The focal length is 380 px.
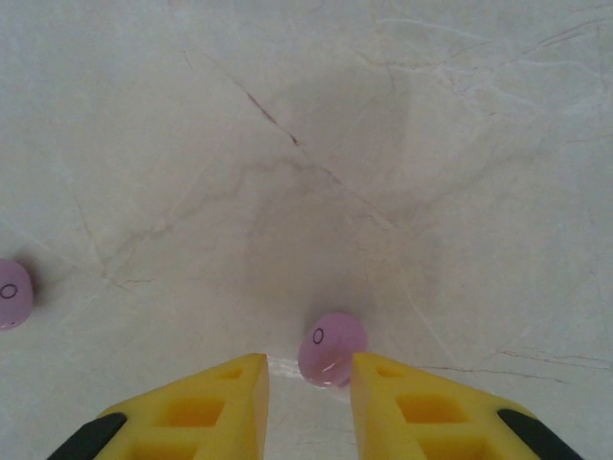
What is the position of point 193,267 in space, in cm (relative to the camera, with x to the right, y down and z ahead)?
(-3.1, 1.0, 10.8)

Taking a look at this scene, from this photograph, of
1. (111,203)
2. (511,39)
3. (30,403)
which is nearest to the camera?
(511,39)

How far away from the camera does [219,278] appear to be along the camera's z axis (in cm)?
10.8

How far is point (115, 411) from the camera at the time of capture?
65 mm

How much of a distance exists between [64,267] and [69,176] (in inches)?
1.12

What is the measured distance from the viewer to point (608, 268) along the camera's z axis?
9.6 centimetres

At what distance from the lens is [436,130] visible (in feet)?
0.30

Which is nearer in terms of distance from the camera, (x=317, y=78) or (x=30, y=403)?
(x=317, y=78)

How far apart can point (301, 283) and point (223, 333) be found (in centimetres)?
2.9

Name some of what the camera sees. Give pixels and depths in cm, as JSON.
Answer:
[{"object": "tiny pinkish bud", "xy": [331, 348], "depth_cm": 9.9}]

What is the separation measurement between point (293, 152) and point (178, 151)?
0.100ft

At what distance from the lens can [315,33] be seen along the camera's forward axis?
8.7 centimetres

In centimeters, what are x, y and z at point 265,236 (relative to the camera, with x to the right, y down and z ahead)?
(-1.0, 0.1, 10.3)

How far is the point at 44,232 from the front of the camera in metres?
0.11

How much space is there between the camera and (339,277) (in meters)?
0.10

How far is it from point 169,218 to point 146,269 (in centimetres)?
1.8

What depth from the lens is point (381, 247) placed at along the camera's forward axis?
10.1 centimetres

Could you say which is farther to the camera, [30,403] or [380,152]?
[30,403]
